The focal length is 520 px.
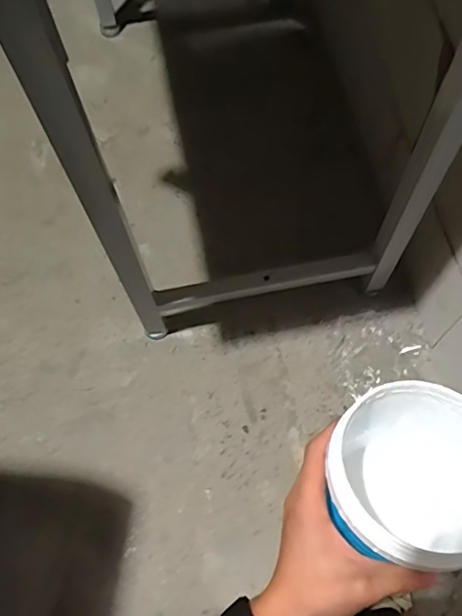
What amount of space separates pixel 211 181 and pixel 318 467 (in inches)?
31.59

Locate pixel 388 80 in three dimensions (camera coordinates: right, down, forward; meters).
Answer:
(0.287, -0.414, 0.986)

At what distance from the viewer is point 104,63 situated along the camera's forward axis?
1205 mm

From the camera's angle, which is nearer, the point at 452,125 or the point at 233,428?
the point at 452,125

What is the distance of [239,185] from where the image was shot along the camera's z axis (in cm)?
106.6

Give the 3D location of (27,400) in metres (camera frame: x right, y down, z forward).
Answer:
(-0.363, 0.165, 0.925)

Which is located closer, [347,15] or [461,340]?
[461,340]

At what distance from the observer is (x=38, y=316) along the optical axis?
0.970 metres

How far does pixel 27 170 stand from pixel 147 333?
38.6cm

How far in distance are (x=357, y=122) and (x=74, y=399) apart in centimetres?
73.7

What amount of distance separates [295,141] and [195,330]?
0.419m

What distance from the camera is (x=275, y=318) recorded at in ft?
3.223

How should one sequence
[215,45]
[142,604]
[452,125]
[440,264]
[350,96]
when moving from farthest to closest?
[215,45] > [350,96] > [440,264] > [142,604] > [452,125]

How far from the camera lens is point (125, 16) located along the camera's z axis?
124.9 cm

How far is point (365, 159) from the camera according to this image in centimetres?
103.5

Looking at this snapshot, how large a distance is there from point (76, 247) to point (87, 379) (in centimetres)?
24.9

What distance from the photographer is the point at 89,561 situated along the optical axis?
2.678ft

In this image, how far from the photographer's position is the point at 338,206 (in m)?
1.049

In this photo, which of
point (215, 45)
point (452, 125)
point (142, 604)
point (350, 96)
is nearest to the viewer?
point (452, 125)

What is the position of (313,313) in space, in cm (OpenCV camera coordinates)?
(15.5, 1.2, 98.3)

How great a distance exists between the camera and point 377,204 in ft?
3.438

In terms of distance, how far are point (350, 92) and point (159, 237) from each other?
1.482ft
